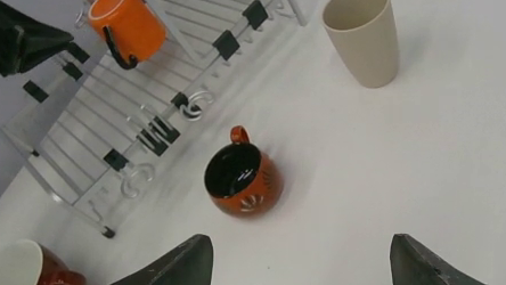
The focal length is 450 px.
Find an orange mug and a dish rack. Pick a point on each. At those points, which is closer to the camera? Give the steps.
Orange mug: pixel (241, 195), depth: about 47.2 cm
Dish rack: pixel (95, 127), depth: about 73.9 cm
Compare the depths: 47.2 < 73.9
Closer: orange mug
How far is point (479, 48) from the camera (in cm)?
53.1
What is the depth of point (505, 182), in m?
0.429
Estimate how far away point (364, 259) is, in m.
0.442
